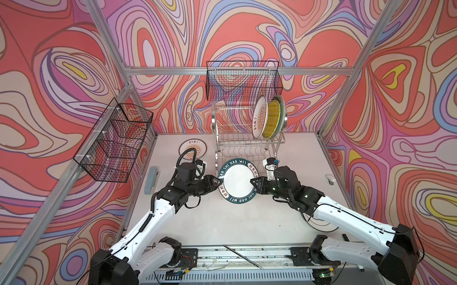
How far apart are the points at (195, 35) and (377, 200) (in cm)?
113.3
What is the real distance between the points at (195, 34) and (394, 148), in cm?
99.1
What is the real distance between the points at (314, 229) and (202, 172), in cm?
59.2
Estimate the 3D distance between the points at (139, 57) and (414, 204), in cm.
132.2
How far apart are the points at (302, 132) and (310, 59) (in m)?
0.511
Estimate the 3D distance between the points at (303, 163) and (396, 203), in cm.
45.5
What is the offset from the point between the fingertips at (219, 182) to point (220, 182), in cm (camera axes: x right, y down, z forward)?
0.8, -0.5, -2.8
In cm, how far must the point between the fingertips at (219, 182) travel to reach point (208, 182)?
11.0
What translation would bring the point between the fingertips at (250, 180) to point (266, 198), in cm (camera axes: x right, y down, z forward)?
4.8, 5.3, -9.5
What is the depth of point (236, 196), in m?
0.774
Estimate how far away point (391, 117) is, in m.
0.714
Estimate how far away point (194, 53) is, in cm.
87.0
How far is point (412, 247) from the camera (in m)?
0.418
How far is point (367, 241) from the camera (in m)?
0.449
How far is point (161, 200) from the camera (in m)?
0.538
